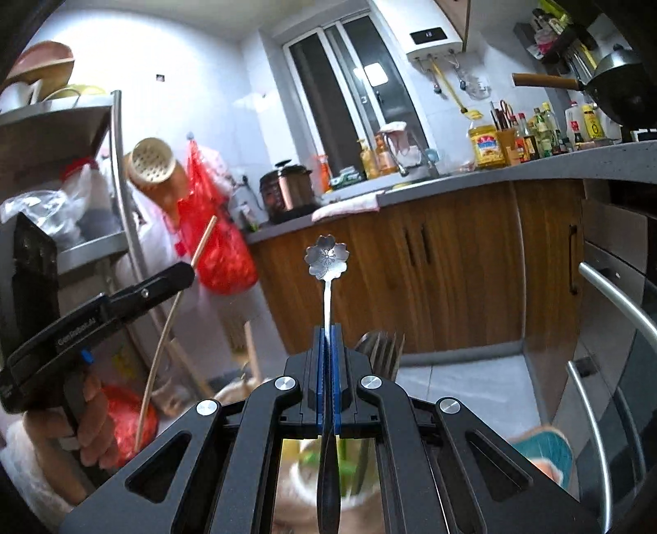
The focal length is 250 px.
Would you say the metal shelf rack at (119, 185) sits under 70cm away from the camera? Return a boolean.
True
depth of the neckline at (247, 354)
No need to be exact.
I can't find the neckline in this picture.
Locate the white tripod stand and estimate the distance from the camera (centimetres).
I'd need a view that shows the white tripod stand, and this one doesn't.
